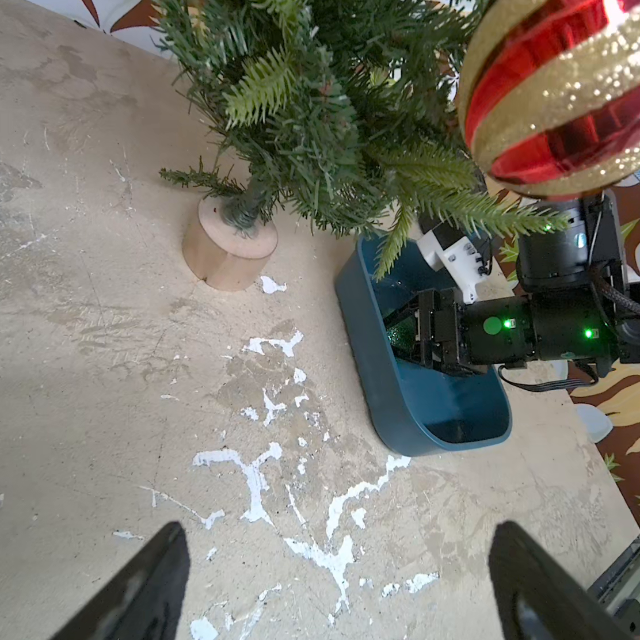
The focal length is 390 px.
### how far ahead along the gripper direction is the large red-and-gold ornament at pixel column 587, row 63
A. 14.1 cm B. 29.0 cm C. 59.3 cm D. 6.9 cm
D

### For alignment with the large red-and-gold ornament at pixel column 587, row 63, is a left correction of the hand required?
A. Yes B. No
B

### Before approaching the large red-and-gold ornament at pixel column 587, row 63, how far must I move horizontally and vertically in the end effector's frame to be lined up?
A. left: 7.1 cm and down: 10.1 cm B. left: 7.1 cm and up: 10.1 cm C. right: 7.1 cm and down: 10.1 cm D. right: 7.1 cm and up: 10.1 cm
D

